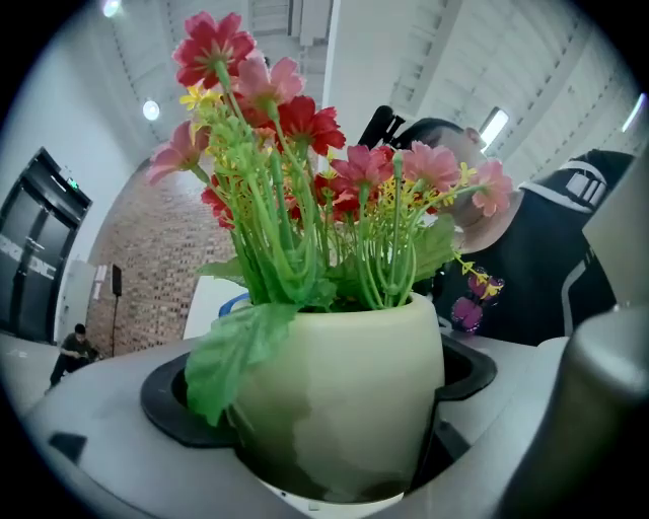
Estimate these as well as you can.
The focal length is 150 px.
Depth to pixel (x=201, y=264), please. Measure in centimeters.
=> 153.9 cm.
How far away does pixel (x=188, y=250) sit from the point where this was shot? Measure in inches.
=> About 62.1 in.
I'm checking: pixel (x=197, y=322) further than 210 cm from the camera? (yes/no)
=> No.
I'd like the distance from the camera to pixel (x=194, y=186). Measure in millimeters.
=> The camera is 2019 mm from pixel (x=194, y=186).
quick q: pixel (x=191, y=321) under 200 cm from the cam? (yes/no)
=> Yes.
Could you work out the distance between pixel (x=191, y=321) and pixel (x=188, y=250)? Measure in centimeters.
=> About 94.0 cm.
